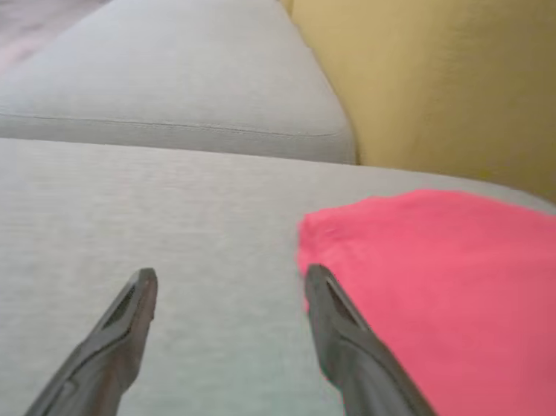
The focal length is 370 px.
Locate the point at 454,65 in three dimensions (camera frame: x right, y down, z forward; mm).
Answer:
(190, -155, 448)

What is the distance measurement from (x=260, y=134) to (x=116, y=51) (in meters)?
0.295

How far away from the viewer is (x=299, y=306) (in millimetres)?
203

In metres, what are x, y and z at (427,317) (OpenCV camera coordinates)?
(0.068, 0.051, 0.175)

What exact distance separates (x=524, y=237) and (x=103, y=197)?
10.20 inches

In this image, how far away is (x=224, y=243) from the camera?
0.771ft

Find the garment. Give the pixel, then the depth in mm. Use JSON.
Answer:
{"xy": [492, 324], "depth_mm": 165}

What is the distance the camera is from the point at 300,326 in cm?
19.2

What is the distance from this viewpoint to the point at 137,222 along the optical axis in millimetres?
236

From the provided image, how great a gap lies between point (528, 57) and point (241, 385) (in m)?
0.453

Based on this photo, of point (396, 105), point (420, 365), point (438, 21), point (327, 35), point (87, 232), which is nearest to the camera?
point (420, 365)

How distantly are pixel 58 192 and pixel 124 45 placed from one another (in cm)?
45.9

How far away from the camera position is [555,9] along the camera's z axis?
16.06 inches

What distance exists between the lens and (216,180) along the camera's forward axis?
1.005ft

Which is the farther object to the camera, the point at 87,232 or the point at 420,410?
the point at 87,232

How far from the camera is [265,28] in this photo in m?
0.870

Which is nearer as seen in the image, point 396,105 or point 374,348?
point 374,348

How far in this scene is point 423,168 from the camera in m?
0.510
